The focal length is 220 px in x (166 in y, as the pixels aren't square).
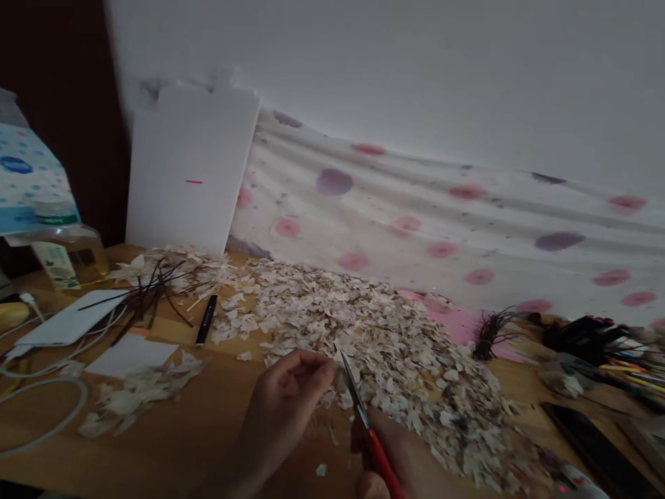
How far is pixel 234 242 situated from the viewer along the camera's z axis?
68.8cm

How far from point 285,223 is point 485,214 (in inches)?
20.84

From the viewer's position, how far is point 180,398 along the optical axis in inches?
11.11

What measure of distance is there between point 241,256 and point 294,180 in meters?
0.369

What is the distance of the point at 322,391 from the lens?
198mm

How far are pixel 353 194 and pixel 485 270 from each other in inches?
20.00

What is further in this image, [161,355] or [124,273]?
[124,273]

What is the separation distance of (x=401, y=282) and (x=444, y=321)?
18.3cm

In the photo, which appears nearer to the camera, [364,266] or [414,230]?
[414,230]

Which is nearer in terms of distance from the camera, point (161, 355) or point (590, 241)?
point (161, 355)

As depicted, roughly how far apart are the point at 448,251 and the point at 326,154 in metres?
0.489

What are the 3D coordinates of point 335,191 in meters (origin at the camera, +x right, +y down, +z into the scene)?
(0.006, -0.201, 0.574)

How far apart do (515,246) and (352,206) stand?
0.482 meters

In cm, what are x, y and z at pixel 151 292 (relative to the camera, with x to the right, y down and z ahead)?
(-38.1, 11.9, 42.9)

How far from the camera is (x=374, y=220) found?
622 millimetres

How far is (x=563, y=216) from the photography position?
58.7 centimetres

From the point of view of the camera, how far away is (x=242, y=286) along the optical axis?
1.783ft

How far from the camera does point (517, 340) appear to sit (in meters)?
0.664

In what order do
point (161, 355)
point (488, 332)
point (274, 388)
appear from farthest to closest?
point (488, 332) > point (161, 355) > point (274, 388)

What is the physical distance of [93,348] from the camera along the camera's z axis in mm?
314

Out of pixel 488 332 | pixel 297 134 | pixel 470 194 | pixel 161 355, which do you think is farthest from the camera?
pixel 488 332

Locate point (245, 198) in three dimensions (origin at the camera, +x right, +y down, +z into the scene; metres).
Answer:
(-0.248, -0.190, 0.600)

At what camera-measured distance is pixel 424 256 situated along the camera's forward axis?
27.06 inches
